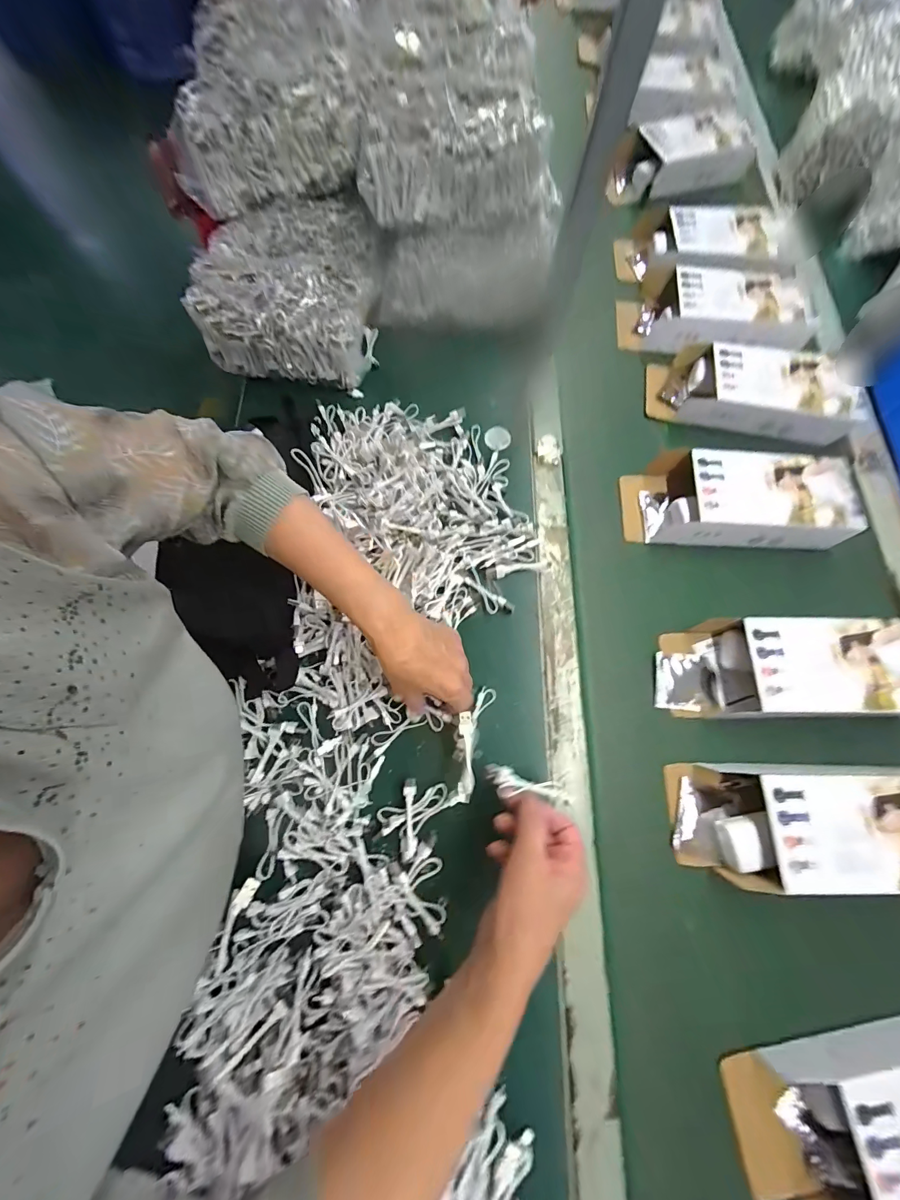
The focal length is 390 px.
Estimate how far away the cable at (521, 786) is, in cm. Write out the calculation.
Endpoints: (485, 766), (569, 803)
Physical size ≈ 8.3 cm
Apparent size = √((569 − 485)² + (803 − 766)²) = 92 px
Distance = focal length × physical size / apparent size = 390 × 8.3 / 92 = 35.2 cm
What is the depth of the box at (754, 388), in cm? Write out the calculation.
Endpoints: (644, 377), (864, 408)
Physical size ≈ 30.1 cm
Apparent size = √((864 − 644)² + (408 − 377)²) = 222 px
Distance = focal length × physical size / apparent size = 390 × 30.1 / 222 = 52.9 cm
